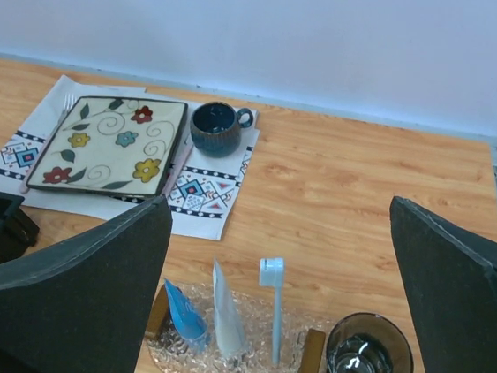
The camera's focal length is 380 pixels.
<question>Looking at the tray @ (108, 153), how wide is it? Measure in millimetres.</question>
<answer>Close to 215 mm.</answer>
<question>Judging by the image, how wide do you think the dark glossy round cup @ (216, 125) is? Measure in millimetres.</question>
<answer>Approximately 83 mm.</answer>
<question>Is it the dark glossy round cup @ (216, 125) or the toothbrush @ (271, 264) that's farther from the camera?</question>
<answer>the dark glossy round cup</answer>
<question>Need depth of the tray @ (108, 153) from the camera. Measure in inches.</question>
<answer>I'd say 25.0 in.</answer>
